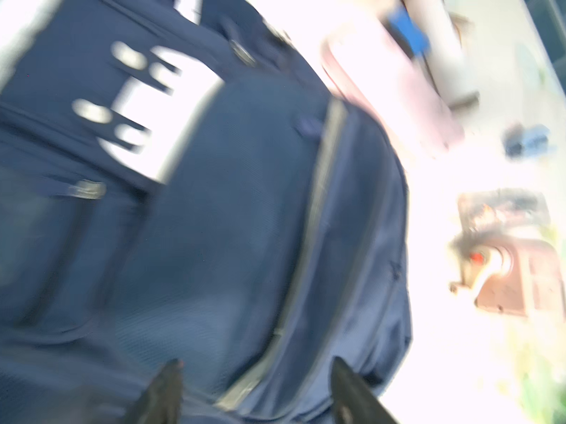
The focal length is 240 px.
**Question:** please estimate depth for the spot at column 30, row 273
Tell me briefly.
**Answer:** 0.143 m from the camera.

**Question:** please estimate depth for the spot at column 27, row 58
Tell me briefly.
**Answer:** 0.162 m from the camera.

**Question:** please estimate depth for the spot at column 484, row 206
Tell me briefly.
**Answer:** 0.390 m from the camera.

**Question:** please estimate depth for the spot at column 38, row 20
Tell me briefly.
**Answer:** 0.170 m from the camera.

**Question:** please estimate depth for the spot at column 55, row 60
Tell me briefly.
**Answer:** 0.167 m from the camera.

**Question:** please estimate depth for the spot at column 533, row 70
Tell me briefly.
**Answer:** 0.502 m from the camera.

